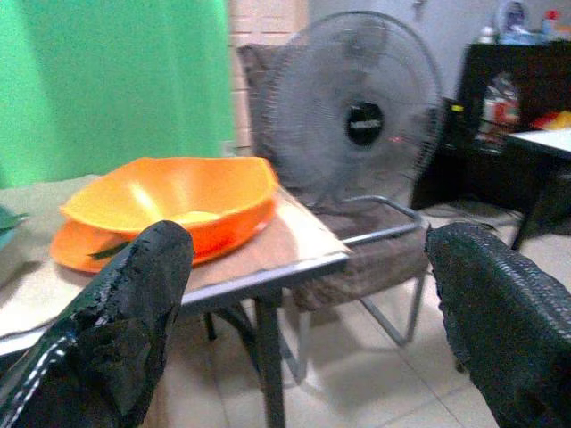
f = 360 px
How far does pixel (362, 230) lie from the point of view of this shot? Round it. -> ~89 cm
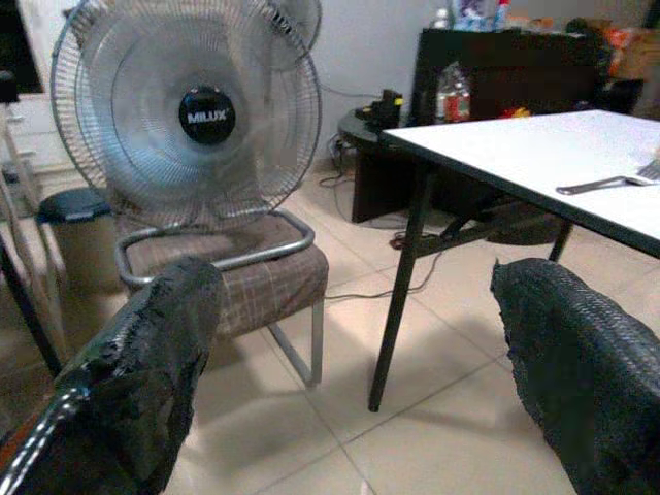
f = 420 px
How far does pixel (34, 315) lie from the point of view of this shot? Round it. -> ~81 cm
